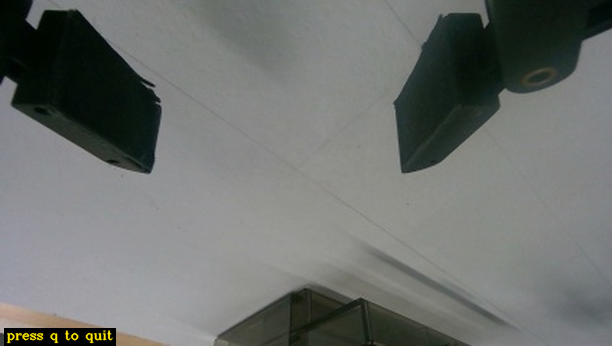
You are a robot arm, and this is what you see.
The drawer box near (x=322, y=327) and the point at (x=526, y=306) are twenty-three centimetres apart.
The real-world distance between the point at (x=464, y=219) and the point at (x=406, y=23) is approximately fifteen centimetres.
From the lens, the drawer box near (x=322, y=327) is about twenty-four centimetres away.
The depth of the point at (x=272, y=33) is fourteen centimetres.
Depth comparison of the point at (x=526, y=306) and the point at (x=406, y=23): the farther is the point at (x=526, y=306).
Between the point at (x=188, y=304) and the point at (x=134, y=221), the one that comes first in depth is the point at (x=134, y=221).
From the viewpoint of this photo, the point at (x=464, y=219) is twenty-three centimetres away.
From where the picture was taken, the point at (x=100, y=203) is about twenty-one centimetres away.
